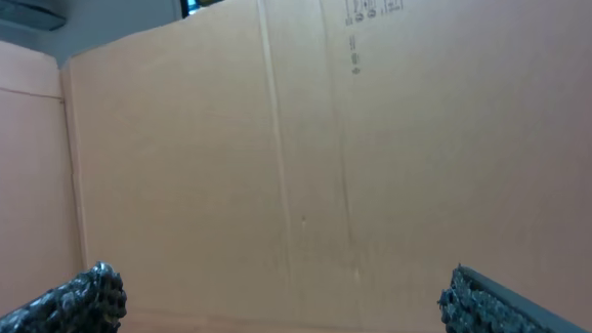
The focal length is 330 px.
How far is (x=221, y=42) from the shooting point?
765 millimetres

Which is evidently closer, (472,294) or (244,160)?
(472,294)

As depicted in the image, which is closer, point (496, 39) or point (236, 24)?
point (496, 39)

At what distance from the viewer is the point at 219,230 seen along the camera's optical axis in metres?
0.798

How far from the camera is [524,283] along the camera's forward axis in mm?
569

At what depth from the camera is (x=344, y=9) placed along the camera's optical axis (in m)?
0.653

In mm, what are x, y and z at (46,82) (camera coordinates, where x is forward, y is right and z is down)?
(994, -769, -259)

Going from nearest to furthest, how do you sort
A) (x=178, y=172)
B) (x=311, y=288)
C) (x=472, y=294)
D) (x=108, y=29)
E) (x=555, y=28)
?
(x=472, y=294), (x=555, y=28), (x=311, y=288), (x=178, y=172), (x=108, y=29)

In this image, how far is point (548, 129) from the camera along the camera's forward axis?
1.779 ft

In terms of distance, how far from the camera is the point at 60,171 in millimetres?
1015

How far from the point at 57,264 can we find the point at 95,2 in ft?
6.640

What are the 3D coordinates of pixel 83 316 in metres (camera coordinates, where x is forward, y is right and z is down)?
(0.076, -0.049, 0.035)

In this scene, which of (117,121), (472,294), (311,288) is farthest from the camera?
(117,121)

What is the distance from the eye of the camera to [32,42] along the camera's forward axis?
2.509 metres

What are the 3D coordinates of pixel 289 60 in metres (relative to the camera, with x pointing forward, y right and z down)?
(0.704, -0.015, -0.225)

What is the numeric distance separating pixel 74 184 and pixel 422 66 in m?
1.034

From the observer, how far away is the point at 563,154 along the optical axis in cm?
53.7

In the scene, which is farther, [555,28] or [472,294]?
[555,28]

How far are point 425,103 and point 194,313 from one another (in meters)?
0.730

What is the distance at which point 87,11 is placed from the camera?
89.41 inches

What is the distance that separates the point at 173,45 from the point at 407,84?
0.572 metres

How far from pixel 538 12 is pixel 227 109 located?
1.996ft

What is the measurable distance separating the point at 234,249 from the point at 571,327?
0.767 meters
